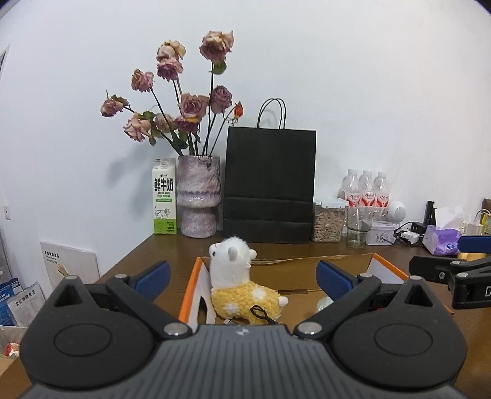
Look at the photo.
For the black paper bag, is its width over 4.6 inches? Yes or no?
Yes.
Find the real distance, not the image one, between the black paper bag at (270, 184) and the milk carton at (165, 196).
12.4 inches.
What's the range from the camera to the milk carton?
26.3 inches.
